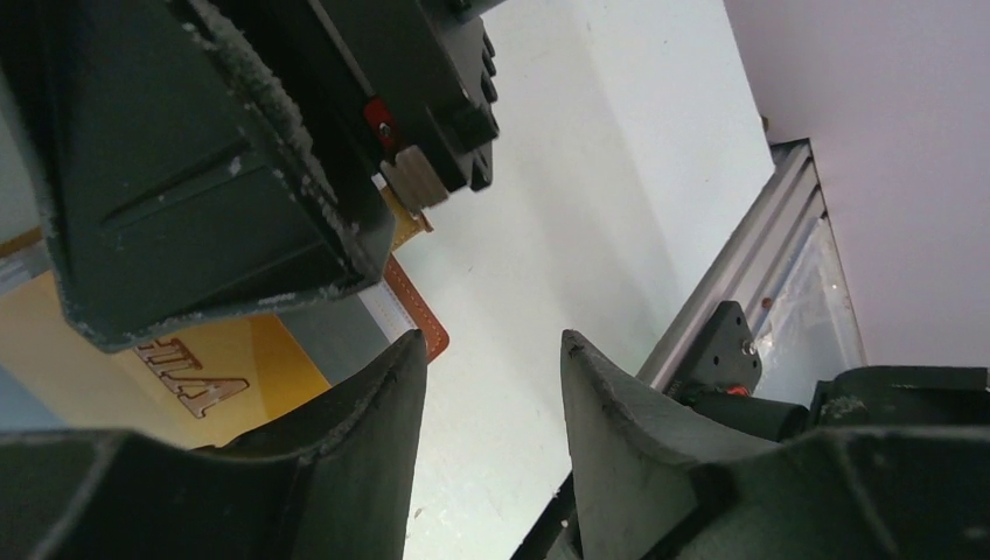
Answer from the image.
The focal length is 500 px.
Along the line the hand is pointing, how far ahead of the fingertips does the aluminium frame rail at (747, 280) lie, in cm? roughly 15.4 cm
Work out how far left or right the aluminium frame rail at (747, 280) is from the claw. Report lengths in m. right: 0.187 m
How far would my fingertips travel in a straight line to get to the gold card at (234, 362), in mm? roughly 72 mm
